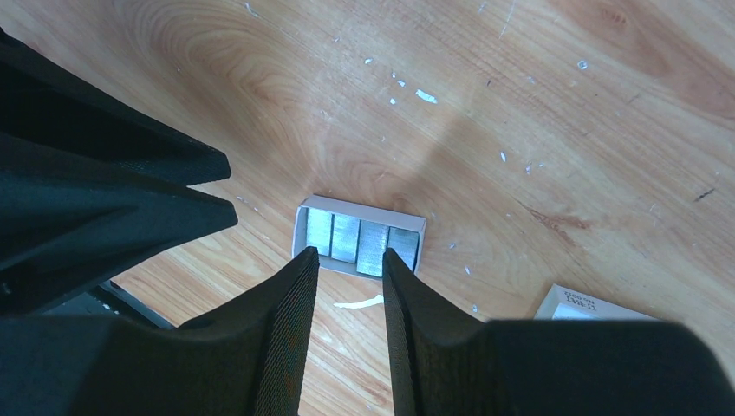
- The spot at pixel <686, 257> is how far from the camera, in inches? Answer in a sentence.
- The spot at pixel <686, 257> is at a depth of 5.6 in.
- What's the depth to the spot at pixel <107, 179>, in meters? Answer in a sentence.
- In this image, the depth of the spot at pixel <107, 179> is roughly 0.114 m.
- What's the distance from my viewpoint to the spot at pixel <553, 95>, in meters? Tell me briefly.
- The depth of the spot at pixel <553, 95> is 0.133 m.
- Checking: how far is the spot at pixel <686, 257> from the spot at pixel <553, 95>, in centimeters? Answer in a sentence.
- Taking depth into account, the spot at pixel <686, 257> and the spot at pixel <553, 95> are 8.2 cm apart.
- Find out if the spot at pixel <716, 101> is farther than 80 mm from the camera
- Yes.
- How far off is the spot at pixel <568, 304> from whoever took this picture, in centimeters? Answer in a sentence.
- The camera sees the spot at pixel <568, 304> at a depth of 14.8 cm.
